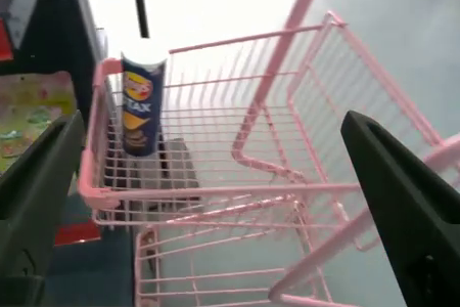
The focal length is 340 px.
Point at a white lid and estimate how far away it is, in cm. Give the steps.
Position in the image: (143, 51)
Edge pixels: (125, 45), (165, 59)
Size in pixels = √((165 - 125)² + (59 - 45)²) = 42 px
Physical size ≈ 6.1 cm
Distance = focal length · physical size / size in pixels = 340 · 6.1 / 42 = 49.4 cm
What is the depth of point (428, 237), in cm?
7.6
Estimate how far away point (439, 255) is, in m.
0.07
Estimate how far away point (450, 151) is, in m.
0.33
